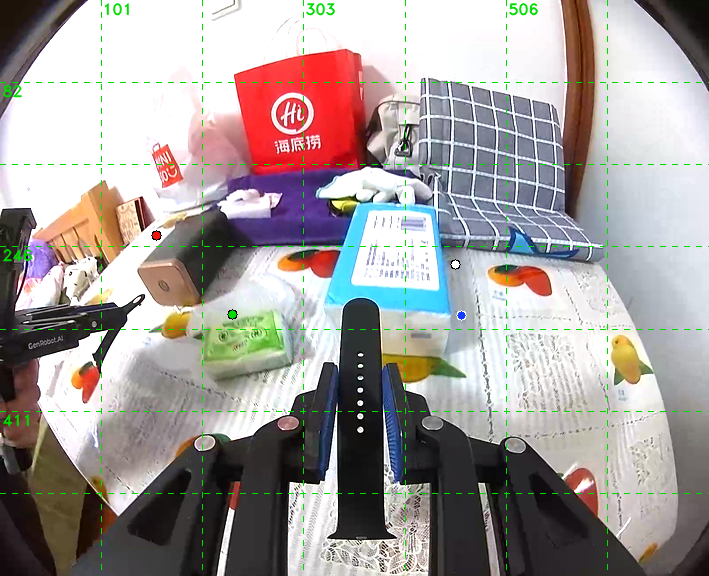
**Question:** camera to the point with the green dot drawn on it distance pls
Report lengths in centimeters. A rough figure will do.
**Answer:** 23 centimetres, roughly.

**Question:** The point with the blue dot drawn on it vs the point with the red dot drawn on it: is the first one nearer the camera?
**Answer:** yes

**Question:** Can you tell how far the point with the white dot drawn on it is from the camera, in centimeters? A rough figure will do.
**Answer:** Estimated at 29 centimetres.

